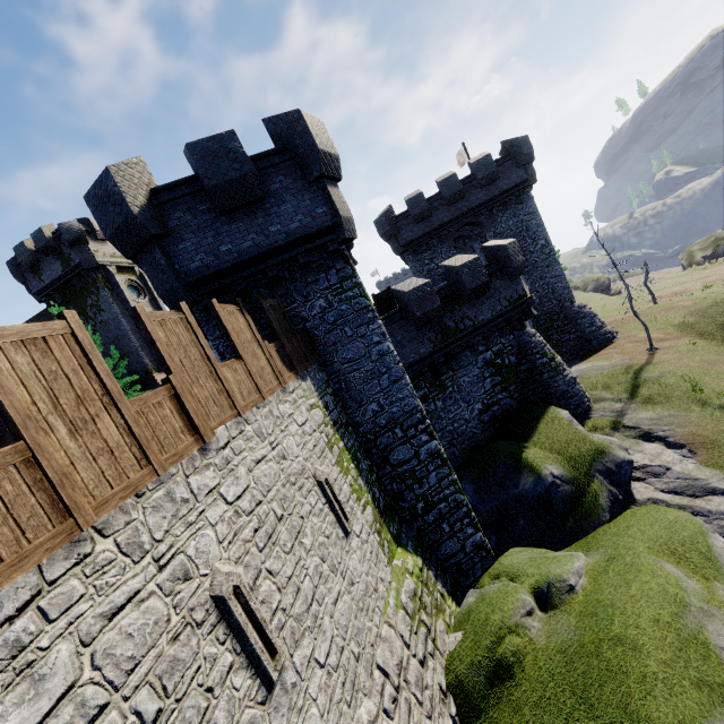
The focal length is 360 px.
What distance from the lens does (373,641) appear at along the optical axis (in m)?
7.25

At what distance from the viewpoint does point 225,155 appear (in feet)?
31.2

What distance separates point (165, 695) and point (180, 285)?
8.48 m

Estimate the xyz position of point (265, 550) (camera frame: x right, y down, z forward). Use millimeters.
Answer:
(-1487, 2896, 5566)

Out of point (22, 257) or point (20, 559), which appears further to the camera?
point (22, 257)

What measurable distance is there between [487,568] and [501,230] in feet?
74.6

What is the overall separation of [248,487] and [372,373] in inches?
252

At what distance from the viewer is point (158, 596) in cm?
385

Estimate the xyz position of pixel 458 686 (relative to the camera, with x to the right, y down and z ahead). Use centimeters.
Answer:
(220, 739, 825)

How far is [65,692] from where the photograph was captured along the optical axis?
288 centimetres

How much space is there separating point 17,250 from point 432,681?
3935cm

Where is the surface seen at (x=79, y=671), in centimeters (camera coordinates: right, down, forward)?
(-235, 258, 302)

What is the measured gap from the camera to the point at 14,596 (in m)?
2.85

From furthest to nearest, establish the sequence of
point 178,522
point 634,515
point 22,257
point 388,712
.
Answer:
point 22,257 → point 634,515 → point 388,712 → point 178,522

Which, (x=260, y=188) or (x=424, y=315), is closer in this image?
(x=260, y=188)

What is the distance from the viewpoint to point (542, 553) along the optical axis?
1217 cm

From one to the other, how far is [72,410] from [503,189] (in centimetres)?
2842

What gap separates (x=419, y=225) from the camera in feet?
89.0

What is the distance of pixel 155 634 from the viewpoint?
12.0 feet

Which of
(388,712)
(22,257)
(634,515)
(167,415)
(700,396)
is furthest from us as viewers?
(22,257)

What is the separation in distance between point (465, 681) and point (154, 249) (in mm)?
12854

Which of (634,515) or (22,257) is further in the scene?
(22,257)

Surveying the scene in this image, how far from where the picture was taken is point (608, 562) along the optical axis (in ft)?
33.3
